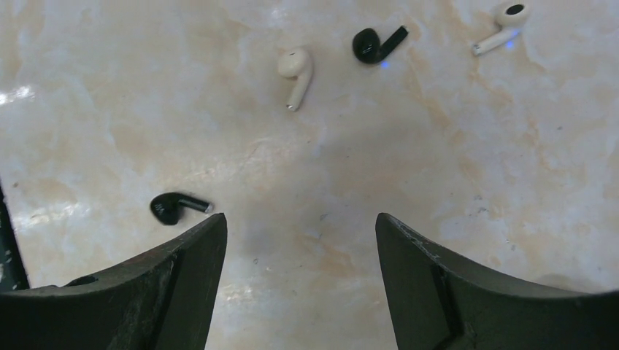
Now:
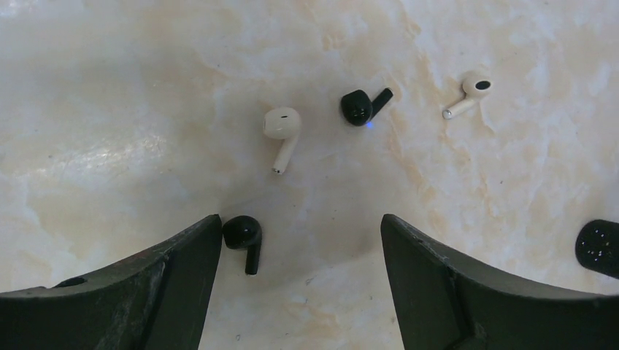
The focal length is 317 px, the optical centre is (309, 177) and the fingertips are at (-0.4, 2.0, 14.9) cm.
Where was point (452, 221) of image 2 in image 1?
[490, 169]
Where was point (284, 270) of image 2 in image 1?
[298, 202]
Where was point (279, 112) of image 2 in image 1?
[289, 52]
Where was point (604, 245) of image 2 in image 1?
out of view
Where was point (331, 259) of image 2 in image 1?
[345, 198]
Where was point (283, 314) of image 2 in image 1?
[298, 246]
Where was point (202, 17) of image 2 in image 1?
out of view
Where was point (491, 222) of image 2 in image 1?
[547, 175]
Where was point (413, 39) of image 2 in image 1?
out of view
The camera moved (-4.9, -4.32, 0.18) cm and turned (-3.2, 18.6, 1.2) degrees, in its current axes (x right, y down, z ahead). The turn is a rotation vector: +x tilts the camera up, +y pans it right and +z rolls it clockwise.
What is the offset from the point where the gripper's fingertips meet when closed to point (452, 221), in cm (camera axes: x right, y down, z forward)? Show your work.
Same point in image 1: (490, 169)
Lens distortion: small
With the camera's turn undone = (490, 169) rotated by (3.2, -18.6, -1.2) degrees = (371, 151)
Shift in x = 371 − 452 = -81 px
Pixels from centre = 371 − 309 = 62 px
Depth = (focal length × move right − pixels from centre × move ahead) ÷ shift = (317 × (-4.9) − 62 × 0.18) ÷ (-81) = (-1553.3 − 11.16) ÷ (-81) = -1564.46 ÷ (-81) = 19.3 cm
Right of the camera = (x − centre x) × depth ÷ focal length = (452 − 309) × 19.3 ÷ 317 = 8.7 cm
Down from the camera = (y − centre y) × depth ÷ focal length = (221 − 177) × 19.3 ÷ 317 = 2.7 cm
From the fingertips = (right, down, depth) − fingertips = (8.7, 2.7, 19.3) − (-0.4, 2.0, 14.9) = (9.1, 0.7, 4.4) cm
Between the fingers? no
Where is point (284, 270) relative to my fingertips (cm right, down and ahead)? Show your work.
Same point in image 1: (298, 202)
Lens distortion: small
With the camera's turn undone = (298, 202) rotated by (3.2, -18.6, -1.2) degrees = (190, 187)
Shift in x = 190 − 284 = -94 px
Pixels from centre = 190 − 309 = -119 px
Depth = (focal length × move right − pixels from centre × move ahead) ÷ shift = (317 × (-4.9) − (-119) × 0.18) ÷ (-94) = (-1553.3 − (-21.42)) ÷ (-94) = -1531.88 ÷ (-94) = 16.3 cm
Right of the camera = (x − centre x) × depth ÷ focal length = (284 − 309) × 16.3 ÷ 317 = -1.3 cm
Down from the camera = (y − centre y) × depth ÷ focal length = (270 − 177) × 16.3 ÷ 317 = 4.8 cm
From the fingertips = (right, down, depth) − fingertips = (-1.3, 4.8, 16.3) − (-0.4, 2.0, 14.9) = (-0.9, 2.8, 1.4) cm
Between the fingers? no
